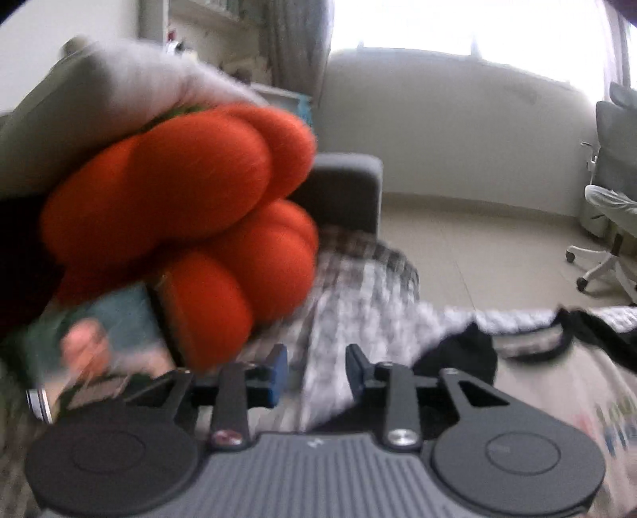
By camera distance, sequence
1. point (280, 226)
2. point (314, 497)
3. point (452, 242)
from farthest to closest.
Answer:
1. point (452, 242)
2. point (280, 226)
3. point (314, 497)

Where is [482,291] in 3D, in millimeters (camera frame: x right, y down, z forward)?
(677, 49, 1067)

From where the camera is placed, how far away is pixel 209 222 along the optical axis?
246mm

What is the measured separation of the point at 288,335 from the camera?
11.72 inches

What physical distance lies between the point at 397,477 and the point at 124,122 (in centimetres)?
30.6

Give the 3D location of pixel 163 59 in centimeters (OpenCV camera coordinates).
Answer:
(-14.6, -21.3, 20.0)

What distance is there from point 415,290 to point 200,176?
40.2 cm

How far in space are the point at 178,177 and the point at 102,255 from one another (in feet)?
0.331

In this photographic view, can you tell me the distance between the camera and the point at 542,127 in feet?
4.632

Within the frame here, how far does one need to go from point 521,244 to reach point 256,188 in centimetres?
168.7

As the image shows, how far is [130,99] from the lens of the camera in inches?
7.14

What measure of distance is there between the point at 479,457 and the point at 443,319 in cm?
28.6

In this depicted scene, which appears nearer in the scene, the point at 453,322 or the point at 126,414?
the point at 126,414

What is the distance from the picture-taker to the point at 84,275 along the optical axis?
0.230 meters

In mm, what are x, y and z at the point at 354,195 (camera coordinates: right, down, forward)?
(63, -135, 464)

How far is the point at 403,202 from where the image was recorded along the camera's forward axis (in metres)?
1.922

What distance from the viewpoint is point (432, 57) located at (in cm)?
139.9

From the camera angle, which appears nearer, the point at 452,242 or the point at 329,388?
the point at 329,388

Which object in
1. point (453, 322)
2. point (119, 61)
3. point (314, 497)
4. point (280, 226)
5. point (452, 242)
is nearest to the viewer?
point (314, 497)

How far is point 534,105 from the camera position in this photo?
1352 mm

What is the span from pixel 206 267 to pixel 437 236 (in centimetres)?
147.3

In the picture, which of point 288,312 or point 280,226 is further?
point 280,226

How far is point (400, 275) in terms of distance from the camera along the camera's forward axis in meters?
0.499
